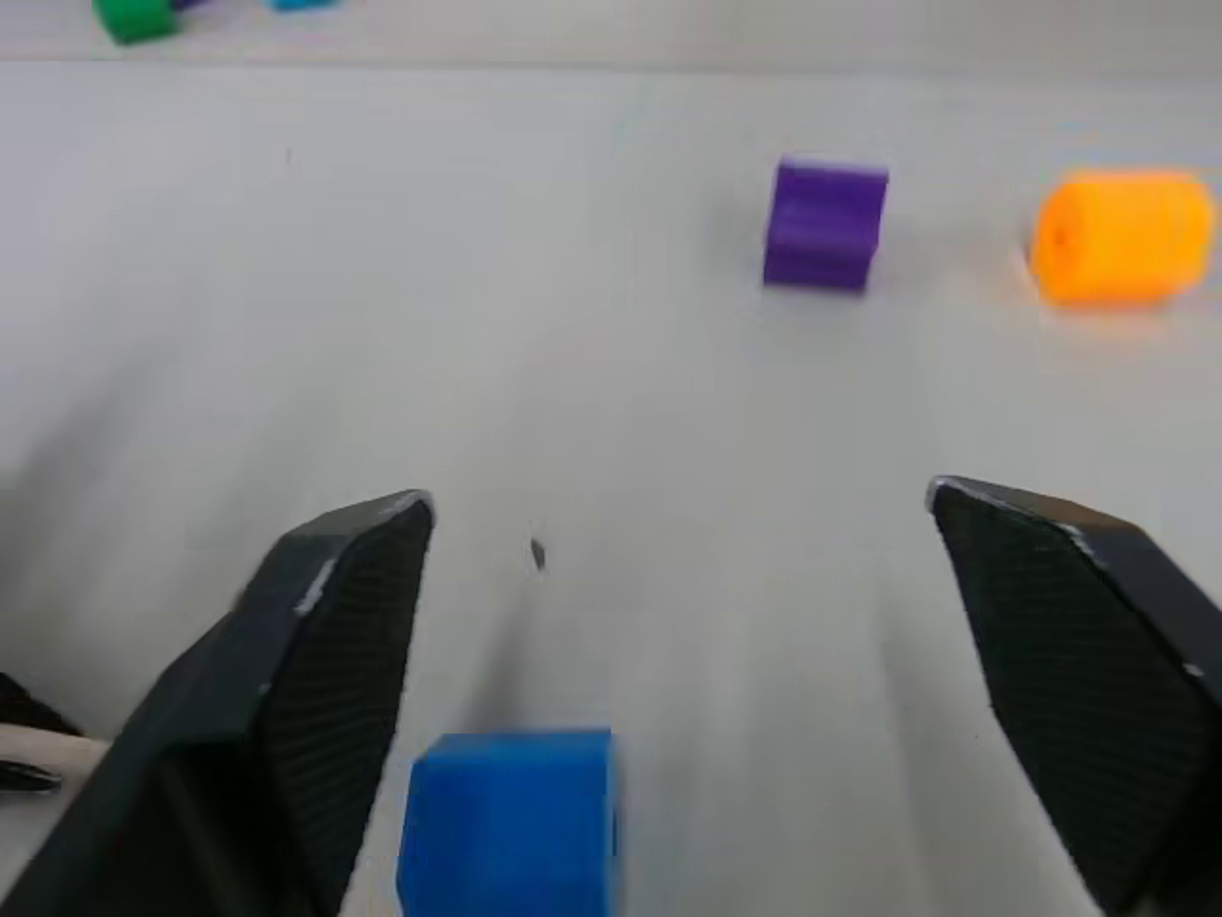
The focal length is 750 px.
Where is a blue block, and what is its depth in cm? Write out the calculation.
Location: (510, 831)
Edges: (403, 822), (619, 822)
Size in pixels = 619 - 403 = 216 px
True size ≈ 3.1 cm
Distance = focal length · true size / size in pixels = 750 · 3.1 / 216 = 10.8 cm
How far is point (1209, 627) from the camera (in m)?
0.061
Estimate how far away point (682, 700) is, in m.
0.134
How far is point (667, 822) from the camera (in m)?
0.121
